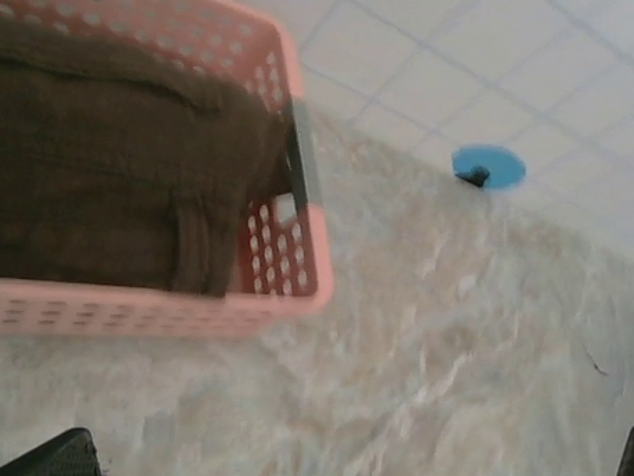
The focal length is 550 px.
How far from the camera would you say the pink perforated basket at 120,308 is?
roughly 24.5 centimeters
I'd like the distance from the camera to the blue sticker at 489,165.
roughly 55.4 centimeters
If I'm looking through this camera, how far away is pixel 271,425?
roughly 33.4 centimeters
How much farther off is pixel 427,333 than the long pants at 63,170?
roughly 19.4 centimeters
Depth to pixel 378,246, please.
roughly 45.7 centimeters
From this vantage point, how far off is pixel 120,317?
roughly 26.1 centimeters
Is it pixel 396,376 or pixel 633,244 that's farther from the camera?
pixel 633,244
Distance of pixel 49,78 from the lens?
roughly 24.8 centimeters
